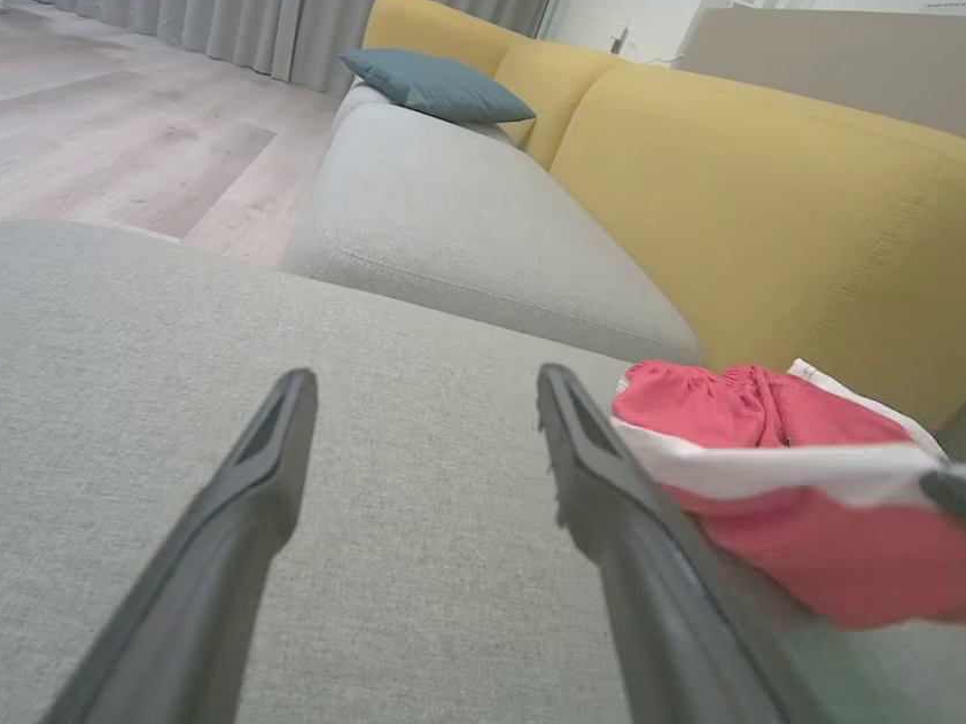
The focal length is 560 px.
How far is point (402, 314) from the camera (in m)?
0.460
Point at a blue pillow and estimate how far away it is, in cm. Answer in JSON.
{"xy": [436, 85], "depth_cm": 163.2}
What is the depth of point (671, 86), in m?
1.159
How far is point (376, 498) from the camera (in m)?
0.266
